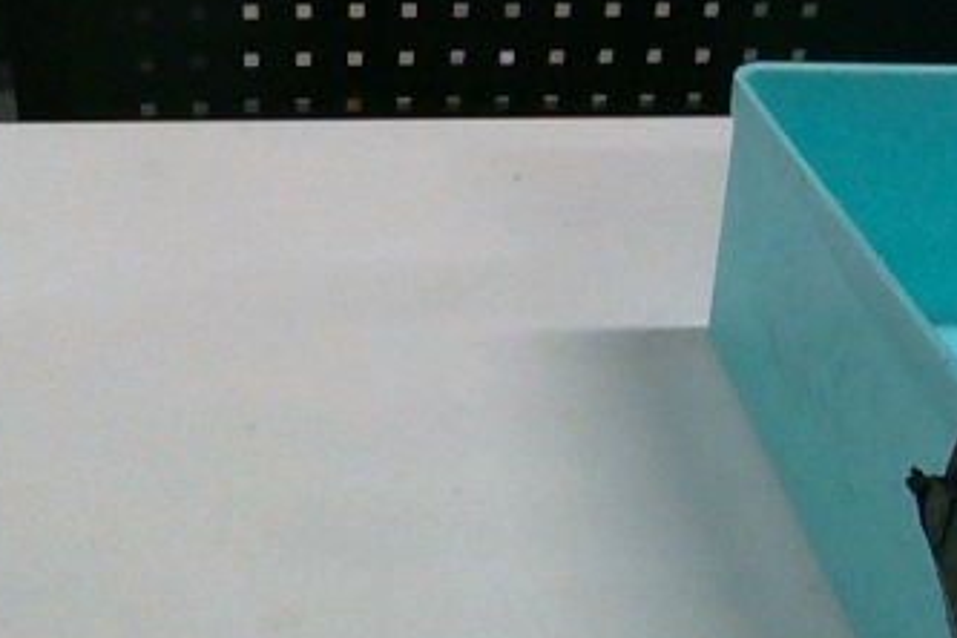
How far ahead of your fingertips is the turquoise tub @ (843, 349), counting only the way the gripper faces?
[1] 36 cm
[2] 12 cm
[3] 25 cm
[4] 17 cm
4
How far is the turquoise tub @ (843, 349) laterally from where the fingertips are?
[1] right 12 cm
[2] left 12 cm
1
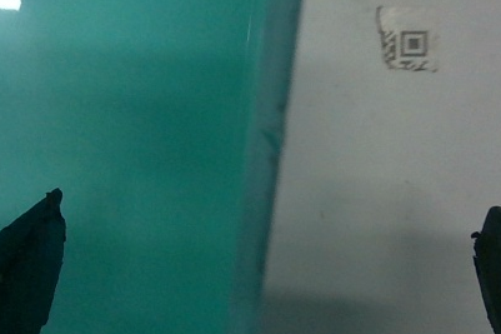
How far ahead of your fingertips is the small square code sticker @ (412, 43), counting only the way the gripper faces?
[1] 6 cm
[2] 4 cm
1
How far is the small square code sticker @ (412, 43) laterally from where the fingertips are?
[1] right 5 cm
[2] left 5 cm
1
